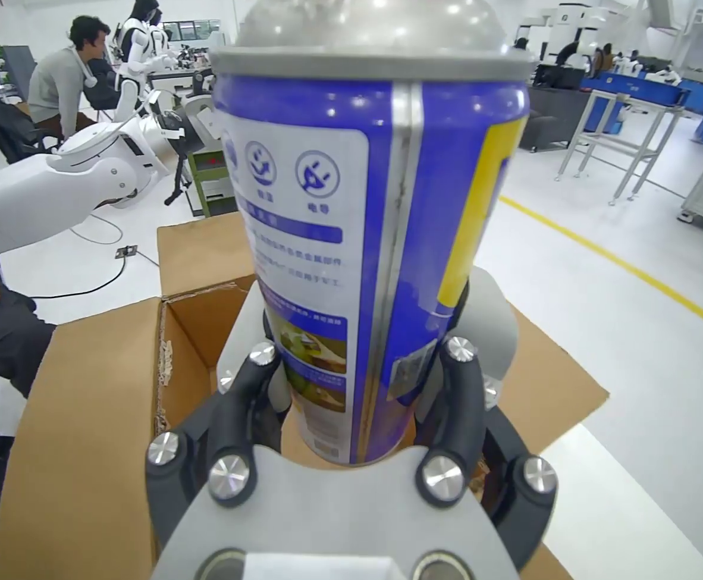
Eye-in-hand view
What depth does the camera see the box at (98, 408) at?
9.3 in

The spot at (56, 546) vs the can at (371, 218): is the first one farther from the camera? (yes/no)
Yes

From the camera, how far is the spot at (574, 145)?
101.7 in

